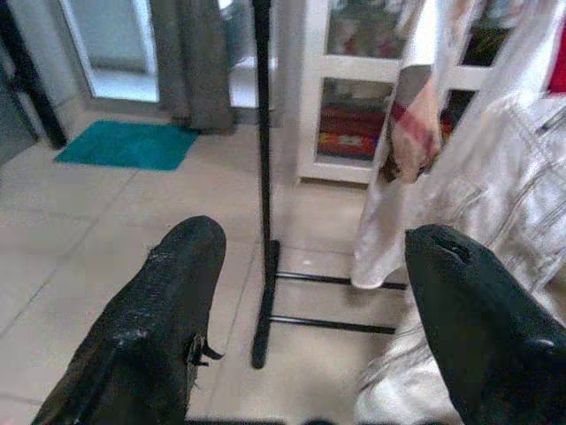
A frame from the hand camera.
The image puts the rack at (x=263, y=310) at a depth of 87 centimetres.
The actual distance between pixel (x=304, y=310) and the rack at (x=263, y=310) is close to 11 centimetres.
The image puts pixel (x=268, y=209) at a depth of 73 centimetres.
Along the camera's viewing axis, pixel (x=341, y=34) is 96 centimetres out.
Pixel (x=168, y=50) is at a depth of 116 centimetres.
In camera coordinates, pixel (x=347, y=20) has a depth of 94 centimetres.
